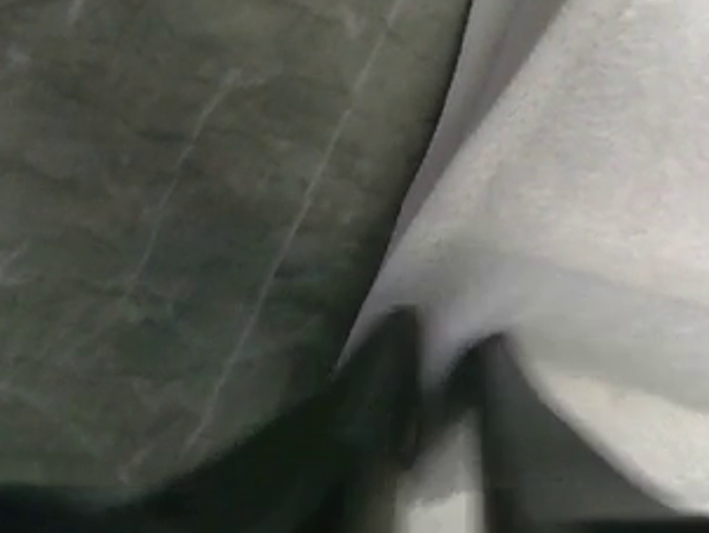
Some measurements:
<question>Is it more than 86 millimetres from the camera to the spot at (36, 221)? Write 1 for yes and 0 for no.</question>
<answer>1</answer>
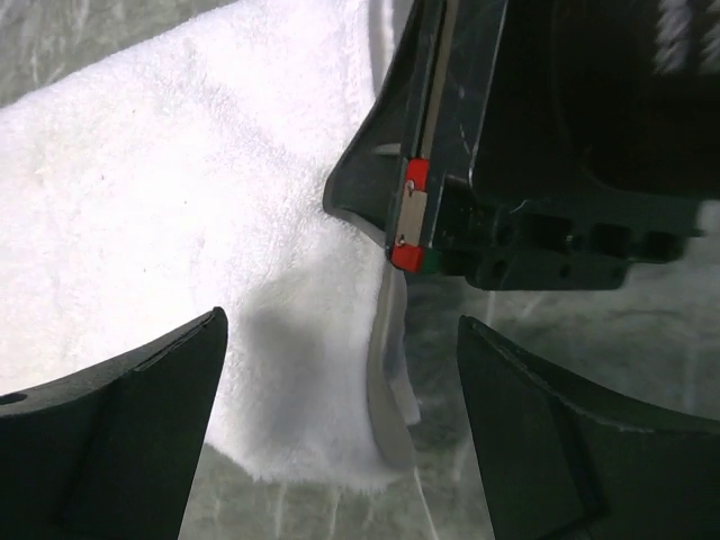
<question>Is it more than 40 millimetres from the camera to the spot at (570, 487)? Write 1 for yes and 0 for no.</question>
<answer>1</answer>
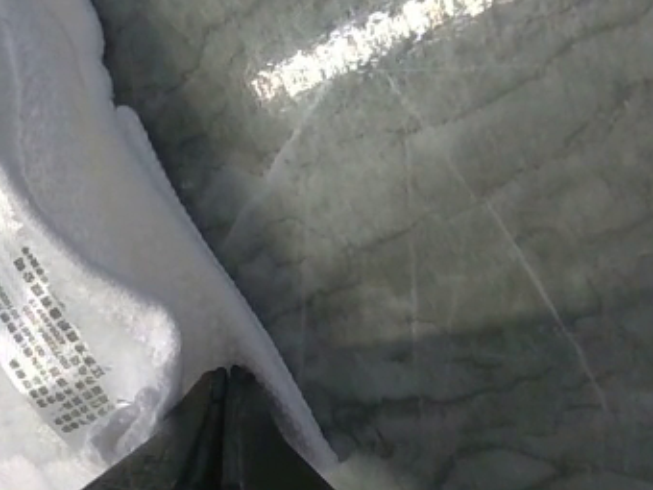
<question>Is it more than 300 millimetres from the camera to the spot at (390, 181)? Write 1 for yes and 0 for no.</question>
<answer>0</answer>
